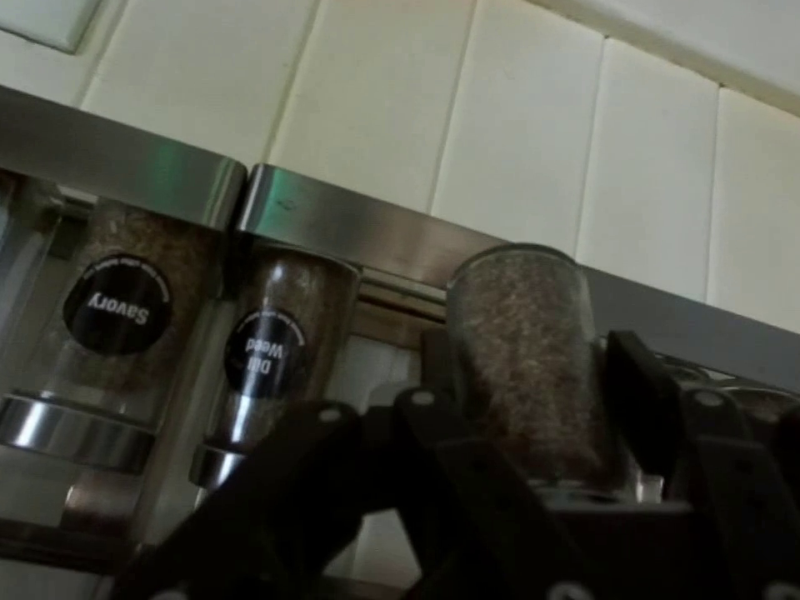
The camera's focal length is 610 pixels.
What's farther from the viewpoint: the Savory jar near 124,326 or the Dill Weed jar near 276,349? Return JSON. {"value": "Dill Weed jar"}
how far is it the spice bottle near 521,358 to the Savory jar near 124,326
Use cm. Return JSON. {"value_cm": 11.6}
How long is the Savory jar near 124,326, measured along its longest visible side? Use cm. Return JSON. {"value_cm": 7.6}
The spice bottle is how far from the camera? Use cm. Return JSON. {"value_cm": 15.2}
